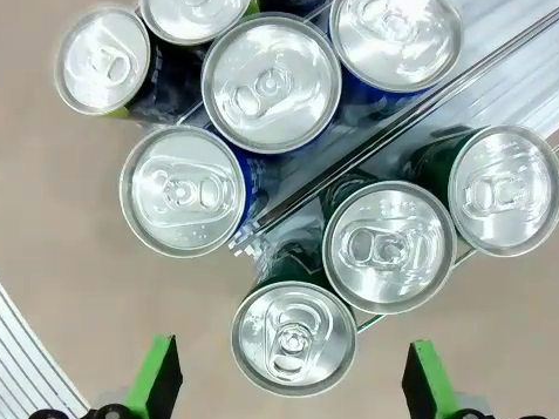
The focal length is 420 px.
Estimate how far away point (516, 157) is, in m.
0.147
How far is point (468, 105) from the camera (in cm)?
26.9
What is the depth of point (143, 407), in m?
0.100
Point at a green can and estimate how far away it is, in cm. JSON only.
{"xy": [293, 336], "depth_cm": 16.5}
